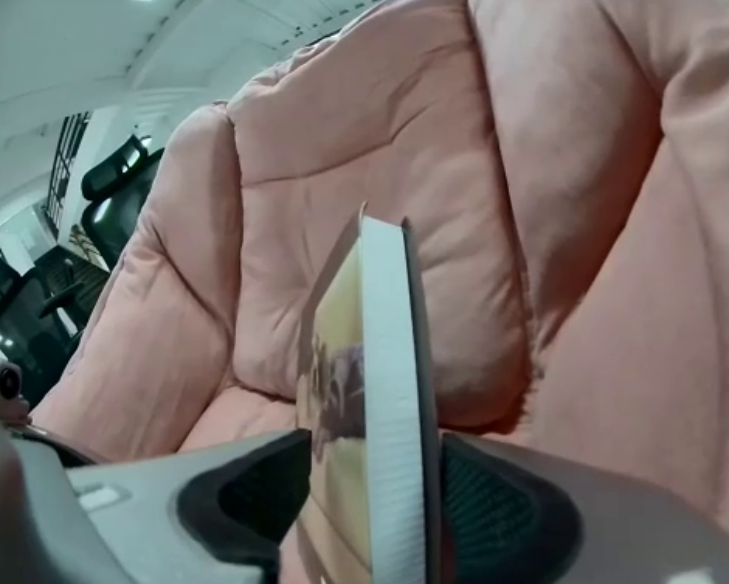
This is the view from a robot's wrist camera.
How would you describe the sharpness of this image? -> The image is somewhat soft, with fine detail appearing slightly smeared.
Tell me whether the spot at pixel [264, 371] is closer to the camera than the spot at pixel [238, 201]. Yes or no? -> yes
How far into the scene is the book at pixel [396, 385], counting from the camera (m)? -> 0.081
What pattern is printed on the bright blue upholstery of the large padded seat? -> The upholstery is not bright blue; it is a plain pink or salmon colour.
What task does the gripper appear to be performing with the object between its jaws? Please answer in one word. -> Grasping
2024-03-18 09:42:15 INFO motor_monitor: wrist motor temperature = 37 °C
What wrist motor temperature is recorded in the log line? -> 37 °C
